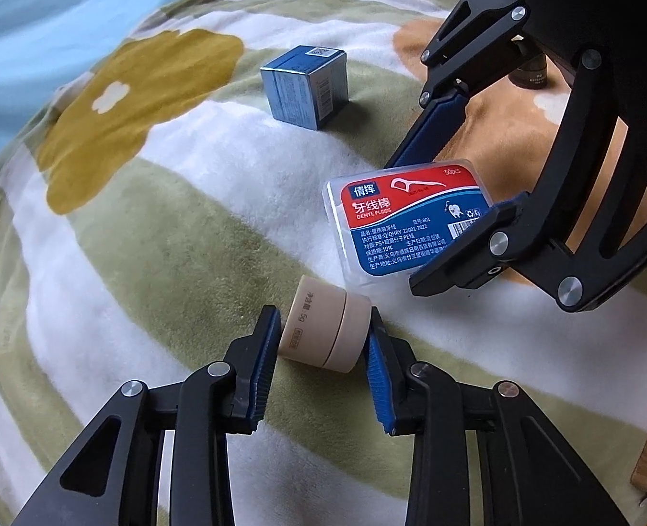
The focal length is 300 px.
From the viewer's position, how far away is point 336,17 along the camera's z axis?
0.203m

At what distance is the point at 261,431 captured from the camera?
0.351 ft

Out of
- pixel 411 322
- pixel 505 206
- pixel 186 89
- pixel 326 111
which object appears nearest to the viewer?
pixel 505 206

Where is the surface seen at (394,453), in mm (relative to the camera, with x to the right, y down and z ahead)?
(30, 83, 105)

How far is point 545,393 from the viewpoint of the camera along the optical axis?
0.096m

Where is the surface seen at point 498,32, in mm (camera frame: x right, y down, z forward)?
(66, -84, 69)

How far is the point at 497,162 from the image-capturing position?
0.144m

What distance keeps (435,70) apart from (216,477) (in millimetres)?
159

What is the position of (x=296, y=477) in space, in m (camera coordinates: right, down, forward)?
(-0.011, 0.091, 0.100)

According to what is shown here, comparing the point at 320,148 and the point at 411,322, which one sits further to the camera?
the point at 320,148

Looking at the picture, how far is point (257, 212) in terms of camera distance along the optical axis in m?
0.138

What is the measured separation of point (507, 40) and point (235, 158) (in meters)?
0.143

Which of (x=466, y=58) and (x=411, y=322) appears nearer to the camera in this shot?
(x=466, y=58)

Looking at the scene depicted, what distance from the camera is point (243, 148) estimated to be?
0.494ft

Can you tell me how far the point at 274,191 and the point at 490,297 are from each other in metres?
0.116

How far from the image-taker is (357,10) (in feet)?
0.681

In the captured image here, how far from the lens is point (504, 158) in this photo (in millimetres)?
143

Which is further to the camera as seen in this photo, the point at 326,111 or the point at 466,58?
the point at 326,111

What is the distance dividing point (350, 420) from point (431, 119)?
0.437 feet

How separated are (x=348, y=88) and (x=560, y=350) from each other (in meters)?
0.190

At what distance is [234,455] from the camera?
0.099 metres

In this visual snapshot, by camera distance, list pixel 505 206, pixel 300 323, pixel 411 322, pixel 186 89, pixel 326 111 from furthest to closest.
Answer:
pixel 186 89 → pixel 326 111 → pixel 411 322 → pixel 300 323 → pixel 505 206

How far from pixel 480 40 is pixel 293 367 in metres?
0.157
